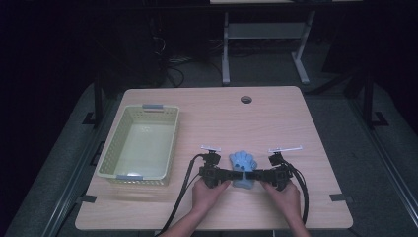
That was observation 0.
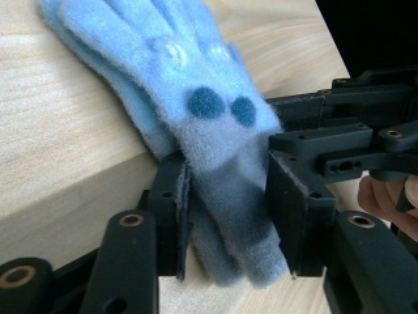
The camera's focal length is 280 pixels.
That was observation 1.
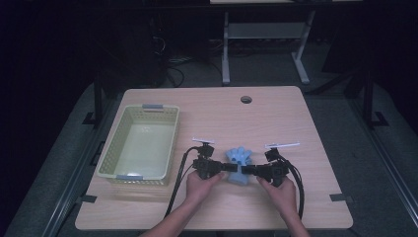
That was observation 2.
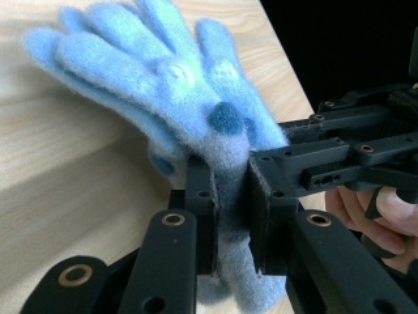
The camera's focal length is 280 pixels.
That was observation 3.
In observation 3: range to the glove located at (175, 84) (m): 0.090
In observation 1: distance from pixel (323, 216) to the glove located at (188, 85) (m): 0.064
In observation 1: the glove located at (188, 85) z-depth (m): 0.103
